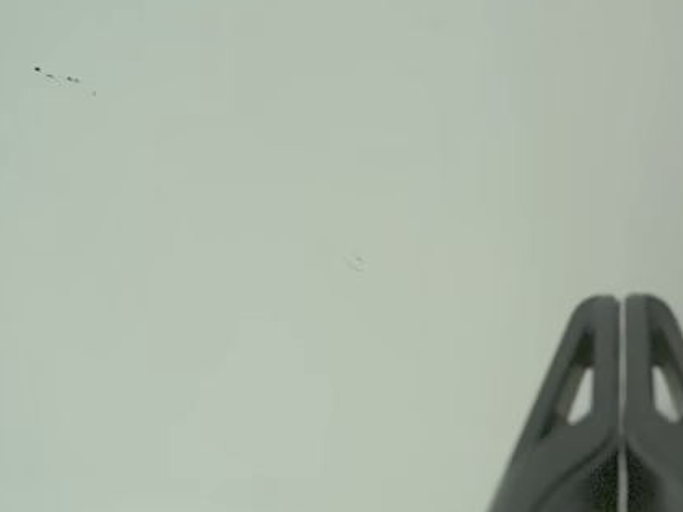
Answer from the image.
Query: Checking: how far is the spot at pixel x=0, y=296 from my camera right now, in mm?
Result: 767 mm
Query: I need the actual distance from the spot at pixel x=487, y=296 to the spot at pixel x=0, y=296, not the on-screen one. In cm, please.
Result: 39.7 cm
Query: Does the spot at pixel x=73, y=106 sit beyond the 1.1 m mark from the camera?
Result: no
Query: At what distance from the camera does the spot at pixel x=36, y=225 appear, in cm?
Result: 71.5 cm
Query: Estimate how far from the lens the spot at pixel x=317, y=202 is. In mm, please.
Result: 643 mm
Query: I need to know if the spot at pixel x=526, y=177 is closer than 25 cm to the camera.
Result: no
